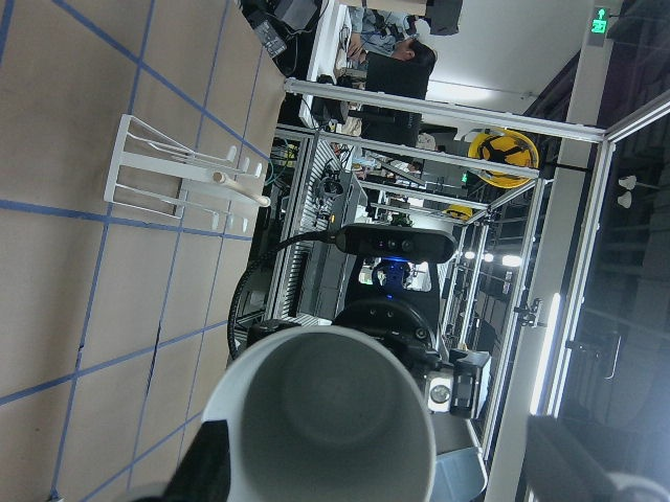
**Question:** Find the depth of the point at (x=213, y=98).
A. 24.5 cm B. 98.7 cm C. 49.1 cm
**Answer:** B. 98.7 cm

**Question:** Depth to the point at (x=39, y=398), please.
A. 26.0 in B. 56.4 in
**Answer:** A. 26.0 in

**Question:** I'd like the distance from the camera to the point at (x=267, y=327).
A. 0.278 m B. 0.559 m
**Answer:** A. 0.278 m

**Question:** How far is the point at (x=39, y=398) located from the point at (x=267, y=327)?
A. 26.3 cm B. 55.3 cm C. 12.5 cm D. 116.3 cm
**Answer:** B. 55.3 cm

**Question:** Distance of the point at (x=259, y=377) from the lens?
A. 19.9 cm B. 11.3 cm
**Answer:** A. 19.9 cm

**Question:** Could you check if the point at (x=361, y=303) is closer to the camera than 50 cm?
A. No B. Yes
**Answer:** B. Yes

